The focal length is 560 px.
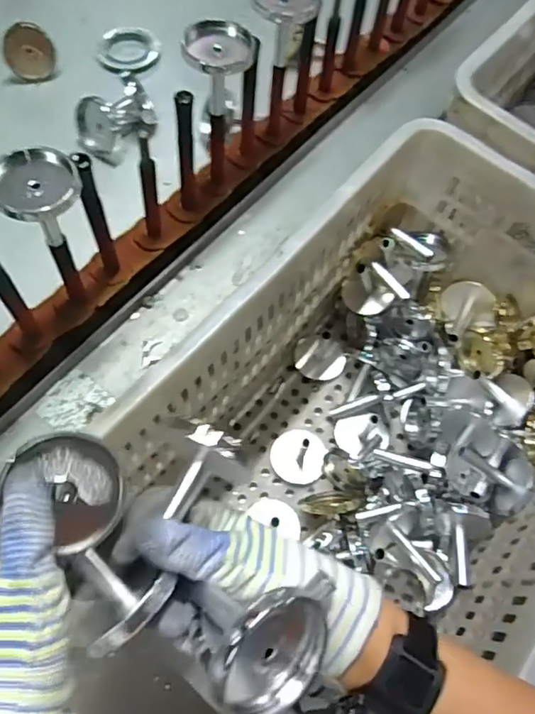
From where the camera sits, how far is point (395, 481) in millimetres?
656

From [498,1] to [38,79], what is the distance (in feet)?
2.09

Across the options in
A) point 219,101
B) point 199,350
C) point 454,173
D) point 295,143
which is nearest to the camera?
point 199,350

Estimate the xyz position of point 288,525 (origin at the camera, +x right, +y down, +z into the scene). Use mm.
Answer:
(24, 196, 654)

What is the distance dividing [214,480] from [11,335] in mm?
286

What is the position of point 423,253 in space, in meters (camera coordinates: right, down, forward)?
(0.176, -0.116, 0.633)

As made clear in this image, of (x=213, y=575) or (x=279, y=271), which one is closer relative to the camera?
(x=213, y=575)

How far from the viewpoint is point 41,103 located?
0.72m

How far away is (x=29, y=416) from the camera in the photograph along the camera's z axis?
0.54 meters

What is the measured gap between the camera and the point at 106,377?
1.835 ft

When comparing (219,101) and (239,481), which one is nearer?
(219,101)

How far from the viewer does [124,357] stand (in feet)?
1.87

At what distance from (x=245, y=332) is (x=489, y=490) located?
322 mm

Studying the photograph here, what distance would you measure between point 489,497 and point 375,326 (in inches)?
9.37

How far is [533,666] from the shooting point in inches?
14.81

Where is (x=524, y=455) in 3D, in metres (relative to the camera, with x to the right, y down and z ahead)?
(0.274, 0.104, 0.599)

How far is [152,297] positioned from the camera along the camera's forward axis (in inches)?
23.41

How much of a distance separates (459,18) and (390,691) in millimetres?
825

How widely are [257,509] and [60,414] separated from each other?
254 mm

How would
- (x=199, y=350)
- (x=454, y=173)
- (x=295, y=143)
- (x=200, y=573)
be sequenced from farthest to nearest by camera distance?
(x=295, y=143) → (x=454, y=173) → (x=199, y=350) → (x=200, y=573)

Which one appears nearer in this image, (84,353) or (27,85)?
(84,353)

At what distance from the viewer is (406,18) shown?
751 mm

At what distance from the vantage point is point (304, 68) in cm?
63.7
